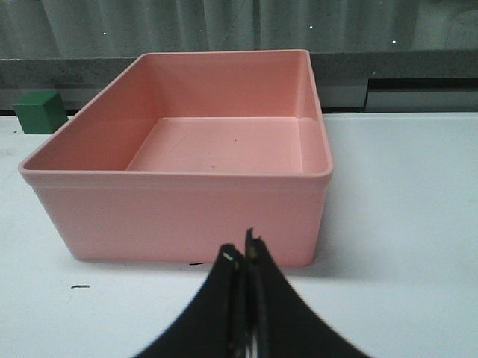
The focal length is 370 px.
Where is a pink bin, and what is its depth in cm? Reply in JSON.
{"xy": [202, 147], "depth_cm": 50.4}
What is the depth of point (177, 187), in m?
0.28
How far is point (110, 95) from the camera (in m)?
0.43
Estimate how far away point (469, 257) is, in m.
0.32
